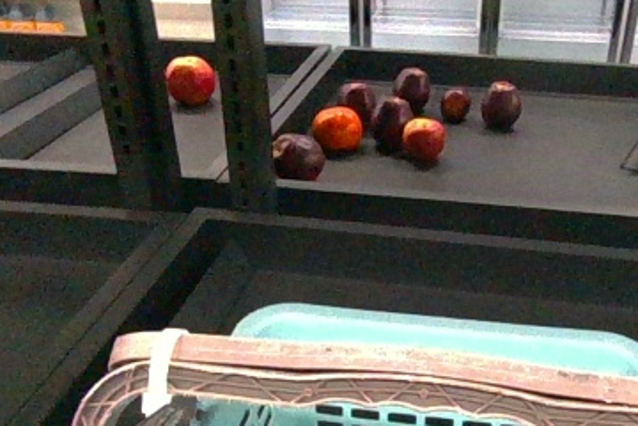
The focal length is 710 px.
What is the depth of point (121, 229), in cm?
91.5
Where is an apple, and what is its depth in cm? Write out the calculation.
Location: (422, 137)
Opposite edges: (416, 161), (430, 119)
Size in pixels = √((430 - 416)² + (161 - 119)²) = 44 px
Real size ≈ 7.5 cm
Distance = focal length · real size / size in pixels = 710 · 7.5 / 44 = 121.0 cm
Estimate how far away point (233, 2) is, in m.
0.758
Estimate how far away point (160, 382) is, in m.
0.293
